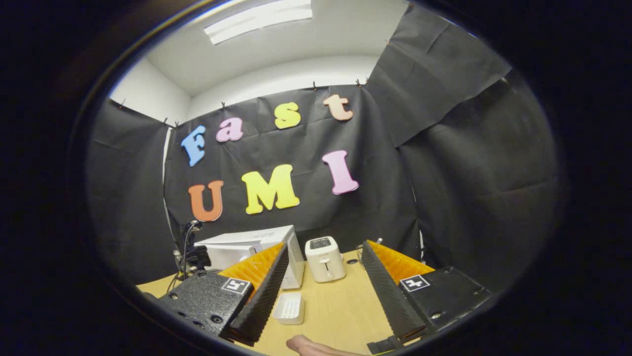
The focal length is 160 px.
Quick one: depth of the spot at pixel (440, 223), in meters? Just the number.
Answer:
0.626
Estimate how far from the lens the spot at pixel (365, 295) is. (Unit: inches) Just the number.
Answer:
13.5
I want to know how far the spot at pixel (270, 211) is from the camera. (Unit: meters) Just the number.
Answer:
0.938
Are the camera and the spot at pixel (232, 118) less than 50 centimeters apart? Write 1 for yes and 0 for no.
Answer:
0
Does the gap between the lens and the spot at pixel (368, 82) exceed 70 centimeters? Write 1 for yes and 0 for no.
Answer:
1
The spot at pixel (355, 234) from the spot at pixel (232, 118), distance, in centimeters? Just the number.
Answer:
134.0
